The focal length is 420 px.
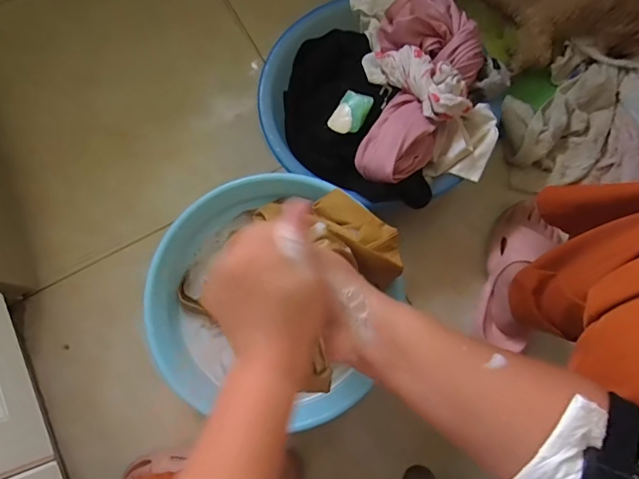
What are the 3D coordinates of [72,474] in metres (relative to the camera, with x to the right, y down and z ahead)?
(-0.371, 0.354, 0.629)

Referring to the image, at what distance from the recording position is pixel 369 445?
2.039 ft

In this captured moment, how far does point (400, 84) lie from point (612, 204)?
33.2cm

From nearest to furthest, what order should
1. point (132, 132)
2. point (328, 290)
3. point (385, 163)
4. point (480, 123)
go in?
point (328, 290), point (385, 163), point (480, 123), point (132, 132)

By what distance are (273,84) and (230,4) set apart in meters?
0.329

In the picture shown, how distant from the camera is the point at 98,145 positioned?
0.768m

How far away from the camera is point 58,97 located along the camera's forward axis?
0.762 metres

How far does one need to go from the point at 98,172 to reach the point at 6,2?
0.410 m

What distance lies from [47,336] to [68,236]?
0.551 feet

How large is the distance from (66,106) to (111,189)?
17.3 centimetres

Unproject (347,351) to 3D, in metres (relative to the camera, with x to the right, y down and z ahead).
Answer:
(0.020, 0.079, 0.295)

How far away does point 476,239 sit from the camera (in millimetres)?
757

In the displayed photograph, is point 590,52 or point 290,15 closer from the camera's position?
point 590,52

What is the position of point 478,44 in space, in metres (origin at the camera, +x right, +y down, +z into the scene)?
(0.234, -0.288, 0.618)

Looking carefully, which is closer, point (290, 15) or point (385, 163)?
point (385, 163)

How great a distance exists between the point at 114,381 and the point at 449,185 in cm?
62.7

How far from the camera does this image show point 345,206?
565 millimetres

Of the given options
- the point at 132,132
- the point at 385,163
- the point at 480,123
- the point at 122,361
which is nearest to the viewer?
the point at 385,163

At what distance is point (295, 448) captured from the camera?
24.01 inches

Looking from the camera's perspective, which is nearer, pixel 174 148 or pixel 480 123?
pixel 480 123

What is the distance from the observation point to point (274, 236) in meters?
0.271

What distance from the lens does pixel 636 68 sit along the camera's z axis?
2.381 feet

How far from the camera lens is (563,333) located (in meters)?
0.493
